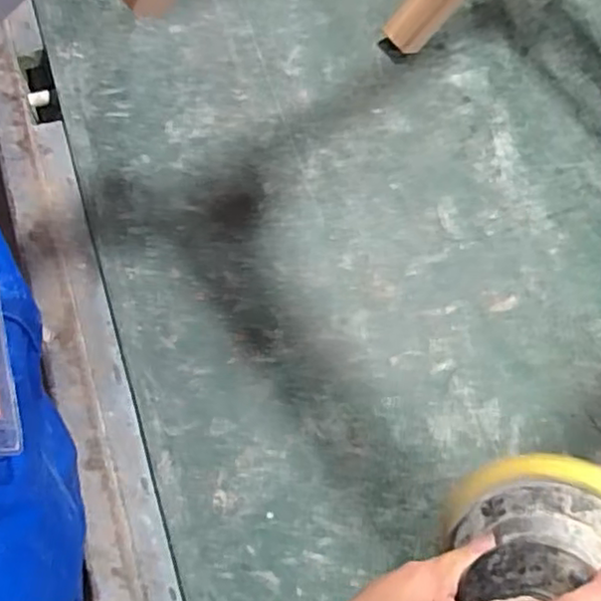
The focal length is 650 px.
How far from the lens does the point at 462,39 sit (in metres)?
0.89

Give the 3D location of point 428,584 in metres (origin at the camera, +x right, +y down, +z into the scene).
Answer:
(0.060, 0.136, 0.311)

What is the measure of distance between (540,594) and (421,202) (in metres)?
0.55

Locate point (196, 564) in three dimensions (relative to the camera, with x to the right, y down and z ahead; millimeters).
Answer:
(-100, 254, 604)

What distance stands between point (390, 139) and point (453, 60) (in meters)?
0.15

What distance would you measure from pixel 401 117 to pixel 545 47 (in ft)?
0.73

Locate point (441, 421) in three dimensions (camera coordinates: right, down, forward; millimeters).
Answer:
(143, 127, 688)

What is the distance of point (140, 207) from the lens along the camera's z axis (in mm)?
746

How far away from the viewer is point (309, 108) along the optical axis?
821 mm

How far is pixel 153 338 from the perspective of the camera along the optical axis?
687mm

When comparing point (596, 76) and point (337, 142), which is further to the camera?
point (596, 76)

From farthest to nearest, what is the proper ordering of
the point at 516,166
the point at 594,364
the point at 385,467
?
1. the point at 516,166
2. the point at 594,364
3. the point at 385,467

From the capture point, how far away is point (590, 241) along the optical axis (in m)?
0.80

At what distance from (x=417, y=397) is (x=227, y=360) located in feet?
0.67

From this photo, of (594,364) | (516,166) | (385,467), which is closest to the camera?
(385,467)

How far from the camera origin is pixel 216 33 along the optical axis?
2.795ft

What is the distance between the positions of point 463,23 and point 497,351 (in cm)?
44.7

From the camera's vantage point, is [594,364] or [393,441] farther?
[594,364]

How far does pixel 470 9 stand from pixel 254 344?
54.3 centimetres

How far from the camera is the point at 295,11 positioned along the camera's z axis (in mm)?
880

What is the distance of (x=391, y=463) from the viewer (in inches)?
26.24

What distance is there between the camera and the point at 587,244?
797mm

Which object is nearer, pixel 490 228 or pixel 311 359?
pixel 311 359
